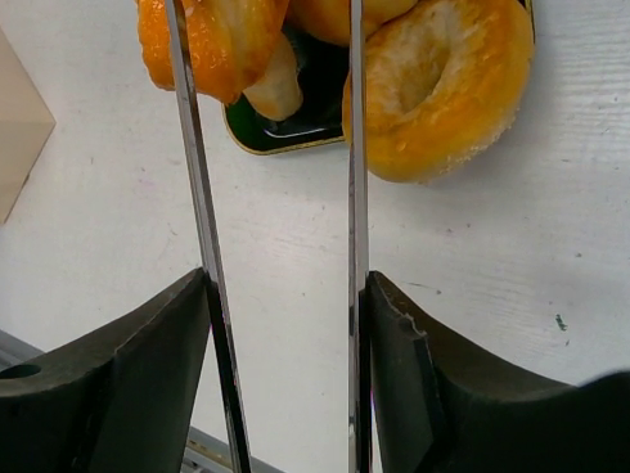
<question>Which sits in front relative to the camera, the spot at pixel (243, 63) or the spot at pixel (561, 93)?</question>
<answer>spot at pixel (243, 63)</answer>
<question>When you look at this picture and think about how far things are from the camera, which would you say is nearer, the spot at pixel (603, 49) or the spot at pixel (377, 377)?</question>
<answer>spot at pixel (377, 377)</answer>
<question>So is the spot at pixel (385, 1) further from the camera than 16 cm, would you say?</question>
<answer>Yes.</answer>
